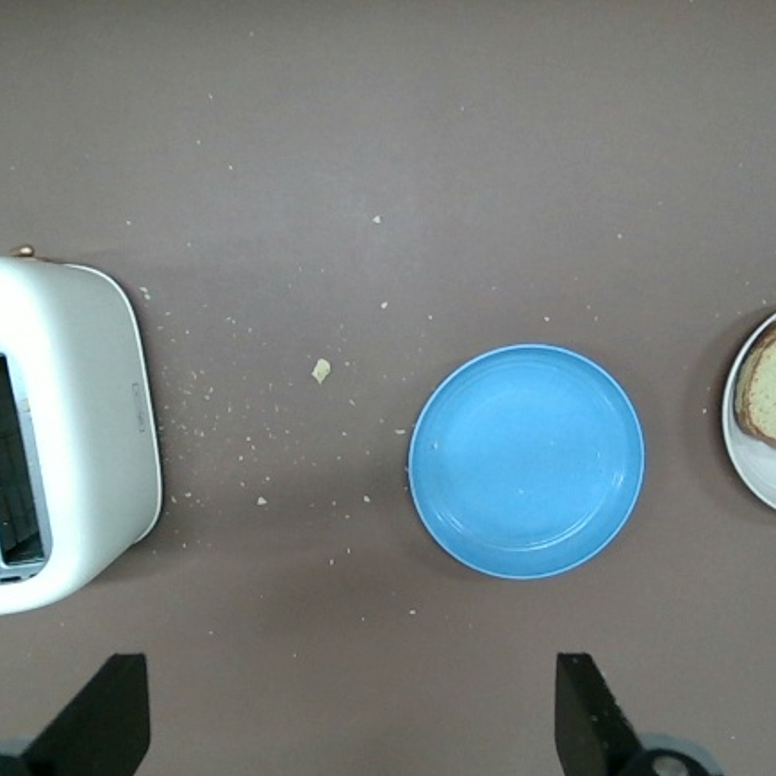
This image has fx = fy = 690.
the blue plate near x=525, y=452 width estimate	20.0 centimetres
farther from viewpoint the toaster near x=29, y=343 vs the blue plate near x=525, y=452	the blue plate
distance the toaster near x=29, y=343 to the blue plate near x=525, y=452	38.6 centimetres
